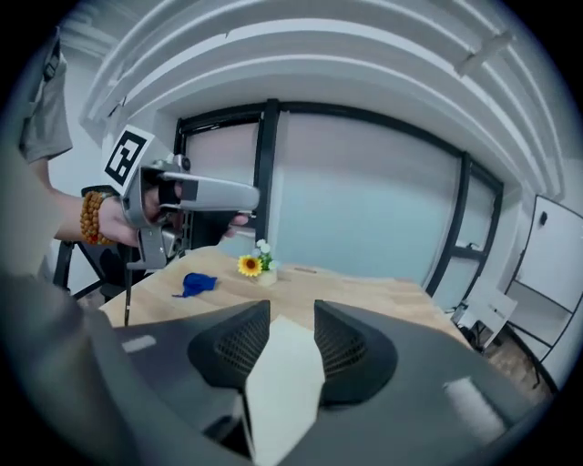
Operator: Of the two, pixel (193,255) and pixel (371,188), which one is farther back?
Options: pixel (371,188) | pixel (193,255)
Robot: pixel (371,188)
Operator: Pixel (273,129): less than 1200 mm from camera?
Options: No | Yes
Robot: Yes
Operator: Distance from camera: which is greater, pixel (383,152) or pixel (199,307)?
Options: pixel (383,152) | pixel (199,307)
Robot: pixel (383,152)
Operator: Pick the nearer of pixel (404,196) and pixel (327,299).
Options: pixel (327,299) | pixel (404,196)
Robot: pixel (327,299)
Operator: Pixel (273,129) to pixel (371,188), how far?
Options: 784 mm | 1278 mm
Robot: 784 mm
